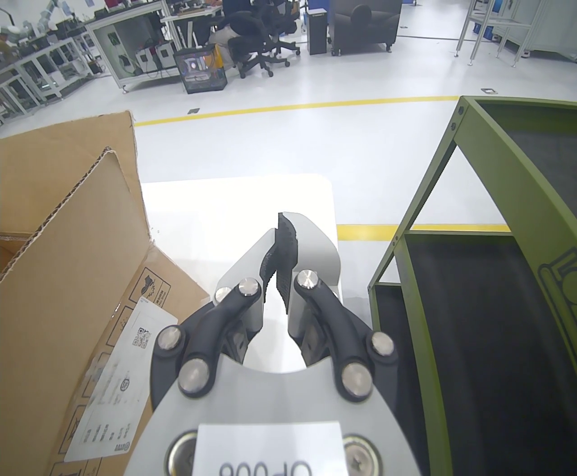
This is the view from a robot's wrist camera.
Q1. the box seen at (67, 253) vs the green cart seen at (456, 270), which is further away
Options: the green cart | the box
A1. the green cart

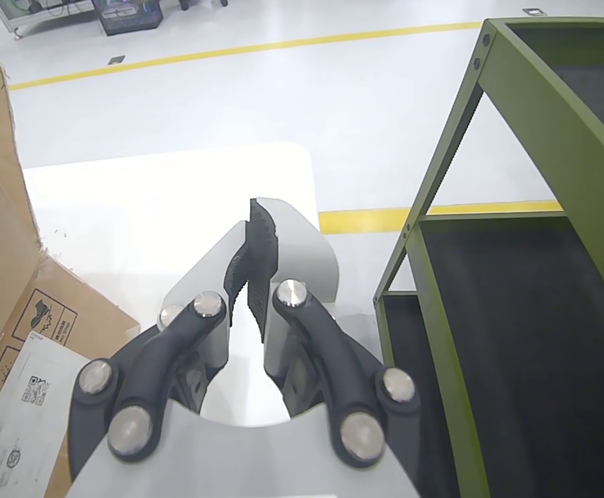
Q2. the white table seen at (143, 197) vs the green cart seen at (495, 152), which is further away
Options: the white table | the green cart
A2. the green cart

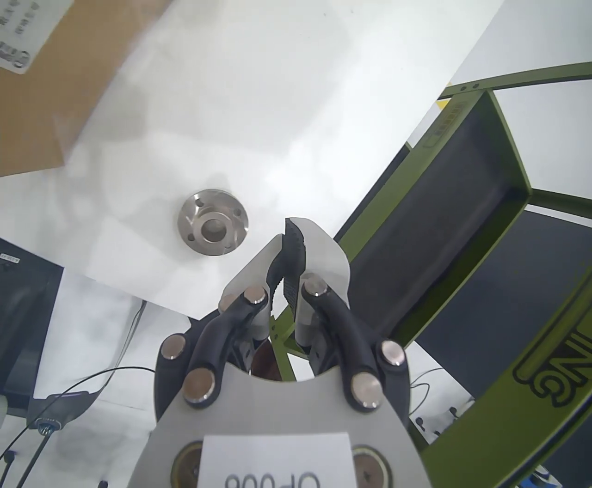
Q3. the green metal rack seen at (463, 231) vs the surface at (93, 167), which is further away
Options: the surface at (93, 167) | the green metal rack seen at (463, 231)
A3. the green metal rack seen at (463, 231)

